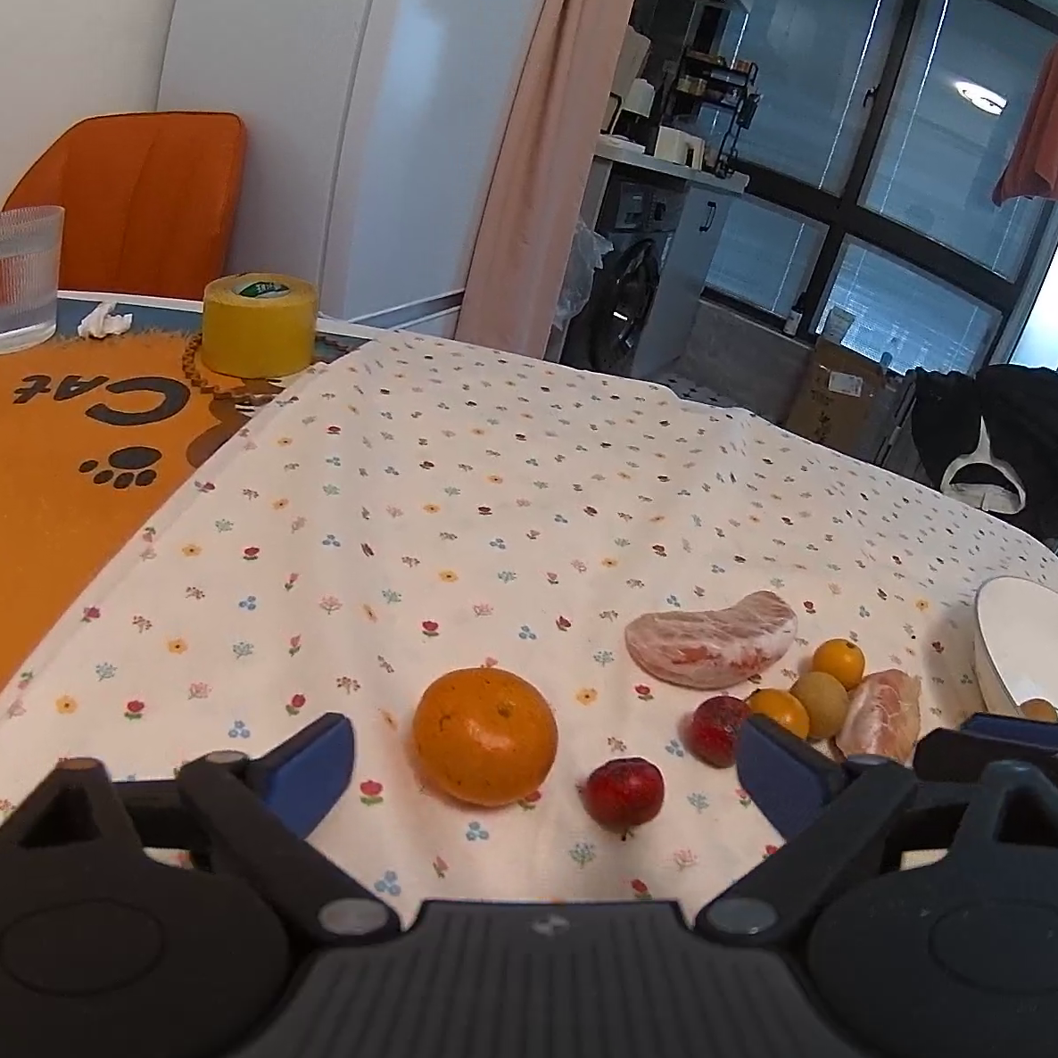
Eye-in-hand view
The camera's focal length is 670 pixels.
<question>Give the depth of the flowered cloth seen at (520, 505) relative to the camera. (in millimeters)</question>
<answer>333</answer>
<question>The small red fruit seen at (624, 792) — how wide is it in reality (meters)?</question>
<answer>0.026</answer>
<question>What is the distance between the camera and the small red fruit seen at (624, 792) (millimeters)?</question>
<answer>190</answer>
